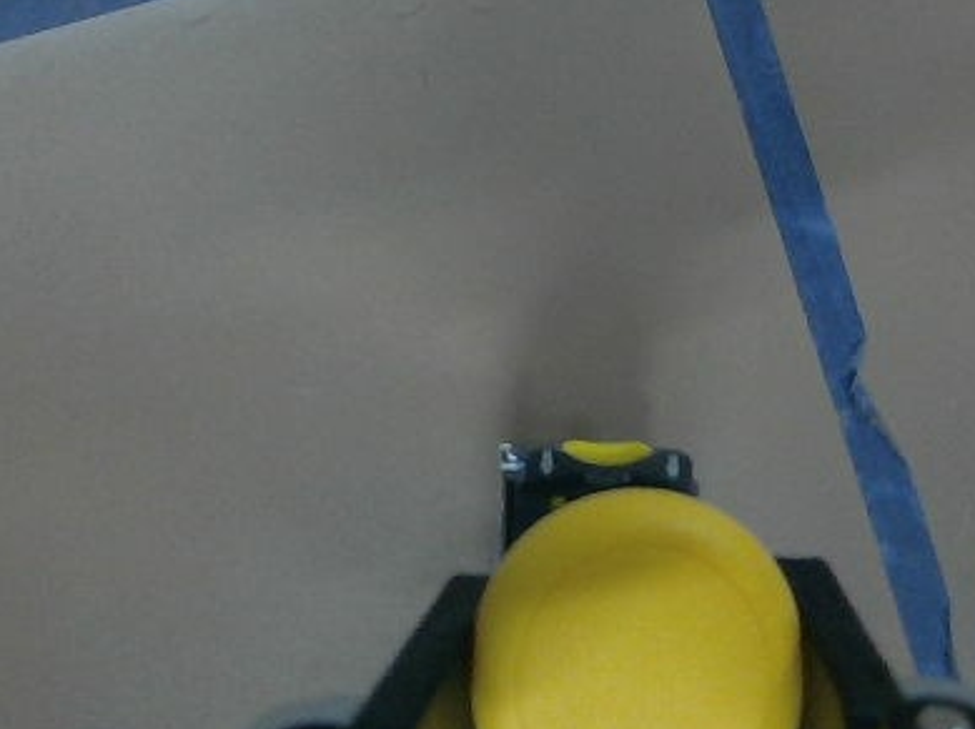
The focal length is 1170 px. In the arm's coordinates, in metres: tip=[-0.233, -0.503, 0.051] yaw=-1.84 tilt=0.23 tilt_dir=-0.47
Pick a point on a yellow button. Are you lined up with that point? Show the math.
Yellow button: at (640, 677)
Going straight down, the gripper lands at: (627, 634)
Error right in the picture ≈ -0.001 m
Error up in the picture ≈ 0.002 m
Picture right, in the arm's axes = (cos(yaw), sin(yaw)) = (cos(-1.84), sin(-1.84)) = (-0.266, -0.964)
Picture up, in the arm's axes = (-sin(yaw), cos(yaw)) = (0.964, -0.266)
Move = error right × picture right + error up × picture up = -0.001 × (-0.266, -0.964) + 0.002 × (0.964, -0.266) = (0.002, 0.000) m
Target = tip + move = (-0.233, -0.503) + (0.002, 0.000) = (-0.231, -0.503) m
Length of the move = √(0.002² + 0.000²) = 0.002 m
Lined up (within 0.02 m)? 0.002 < 0.02, so yes
